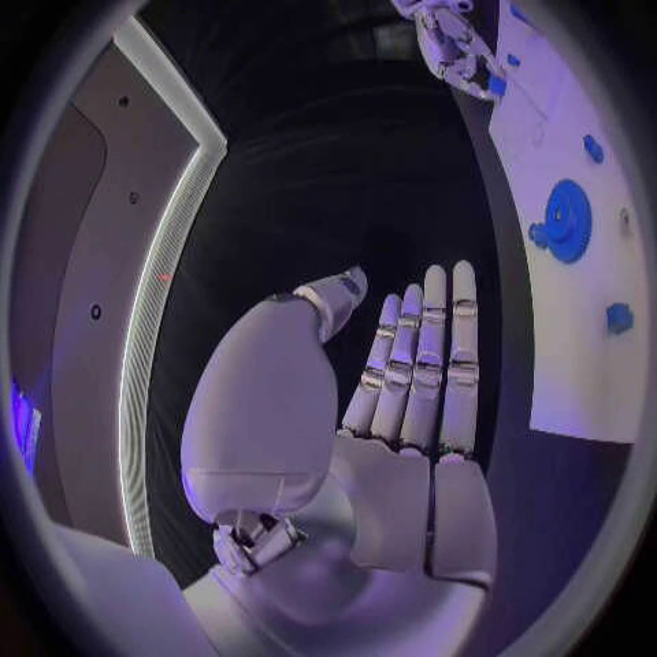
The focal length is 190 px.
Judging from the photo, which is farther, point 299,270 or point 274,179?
point 274,179

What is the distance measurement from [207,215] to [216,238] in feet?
0.974

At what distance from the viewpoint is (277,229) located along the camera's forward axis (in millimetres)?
684

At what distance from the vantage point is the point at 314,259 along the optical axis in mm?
586

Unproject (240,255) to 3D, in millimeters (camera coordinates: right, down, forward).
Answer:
(-382, -247, 716)

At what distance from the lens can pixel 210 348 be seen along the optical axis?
0.641 m

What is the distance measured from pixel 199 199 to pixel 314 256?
112.9 centimetres

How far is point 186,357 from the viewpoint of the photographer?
677mm

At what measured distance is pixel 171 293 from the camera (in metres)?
0.851

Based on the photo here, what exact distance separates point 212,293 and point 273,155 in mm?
758

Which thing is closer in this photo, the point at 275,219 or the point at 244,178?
the point at 275,219

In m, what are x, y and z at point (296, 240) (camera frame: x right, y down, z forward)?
(-0.121, -0.250, 0.630)

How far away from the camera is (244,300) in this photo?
0.635 m

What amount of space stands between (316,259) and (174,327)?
79.6 centimetres

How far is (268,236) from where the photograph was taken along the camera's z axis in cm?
68.8

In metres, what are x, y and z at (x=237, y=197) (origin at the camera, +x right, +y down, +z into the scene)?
(-0.522, -0.586, 0.876)

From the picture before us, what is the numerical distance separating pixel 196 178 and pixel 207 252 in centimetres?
66.6

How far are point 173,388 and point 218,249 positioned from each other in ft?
1.891

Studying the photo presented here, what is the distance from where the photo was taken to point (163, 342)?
77.3 centimetres

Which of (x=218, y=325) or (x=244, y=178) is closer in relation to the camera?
(x=218, y=325)

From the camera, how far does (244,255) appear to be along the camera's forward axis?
2.315 ft
